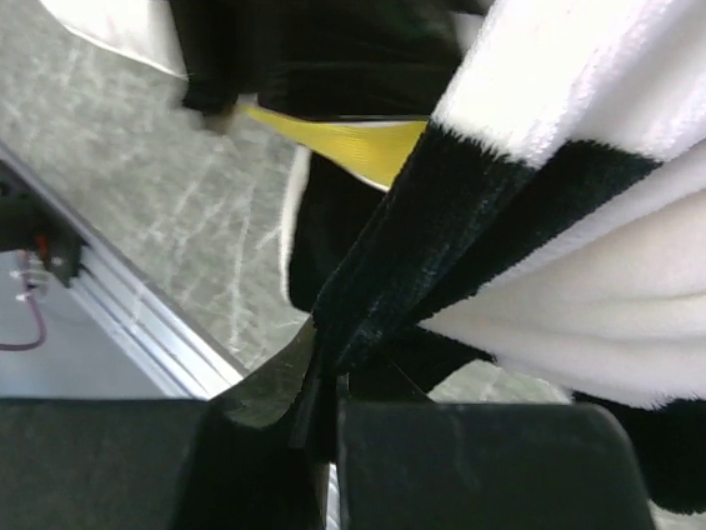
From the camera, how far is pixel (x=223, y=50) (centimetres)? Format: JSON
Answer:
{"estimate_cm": 14}
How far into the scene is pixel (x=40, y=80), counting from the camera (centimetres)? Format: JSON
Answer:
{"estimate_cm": 50}
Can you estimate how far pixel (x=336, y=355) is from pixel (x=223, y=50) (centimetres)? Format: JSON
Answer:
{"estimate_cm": 9}
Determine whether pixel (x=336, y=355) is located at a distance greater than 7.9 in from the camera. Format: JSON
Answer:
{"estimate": false}
